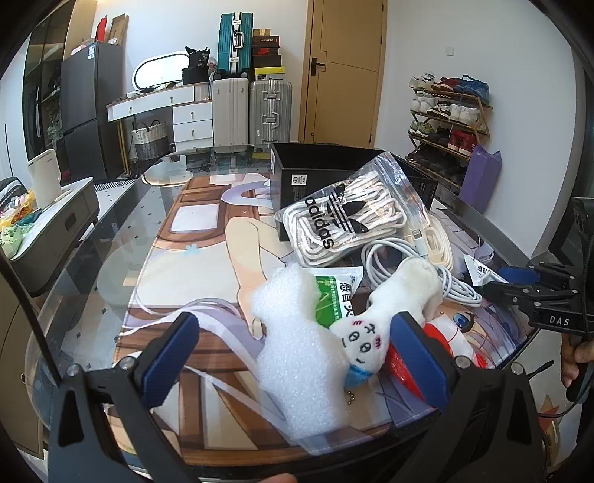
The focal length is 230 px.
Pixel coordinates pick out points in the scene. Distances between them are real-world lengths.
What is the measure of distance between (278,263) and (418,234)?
0.399 feet

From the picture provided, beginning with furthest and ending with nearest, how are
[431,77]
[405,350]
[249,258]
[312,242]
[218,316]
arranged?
[431,77] → [249,258] → [312,242] → [218,316] → [405,350]

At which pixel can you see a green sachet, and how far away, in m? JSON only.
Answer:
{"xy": [333, 297], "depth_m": 0.151}

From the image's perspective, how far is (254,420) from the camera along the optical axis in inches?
3.74

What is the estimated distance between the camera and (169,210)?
27.3 cm

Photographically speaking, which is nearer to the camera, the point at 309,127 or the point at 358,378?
the point at 358,378

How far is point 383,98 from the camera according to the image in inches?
82.39

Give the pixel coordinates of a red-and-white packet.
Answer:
(399, 362)

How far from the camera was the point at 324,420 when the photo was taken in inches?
2.86

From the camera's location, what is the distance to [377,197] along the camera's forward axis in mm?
175

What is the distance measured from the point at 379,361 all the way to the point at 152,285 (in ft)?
0.583

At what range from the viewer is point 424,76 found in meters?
1.192

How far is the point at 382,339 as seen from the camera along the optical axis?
0.107m

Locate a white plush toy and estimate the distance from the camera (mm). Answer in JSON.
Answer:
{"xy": [375, 327], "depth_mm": 112}

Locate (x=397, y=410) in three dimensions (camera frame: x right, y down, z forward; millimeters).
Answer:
(60, 97, 99)

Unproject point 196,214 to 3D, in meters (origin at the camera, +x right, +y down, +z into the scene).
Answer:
(-0.123, -0.041, 0.263)

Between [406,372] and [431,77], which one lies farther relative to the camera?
[431,77]

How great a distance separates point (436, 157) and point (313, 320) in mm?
1893

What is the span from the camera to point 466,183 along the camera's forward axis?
44.05 inches

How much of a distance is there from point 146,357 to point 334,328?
93 millimetres
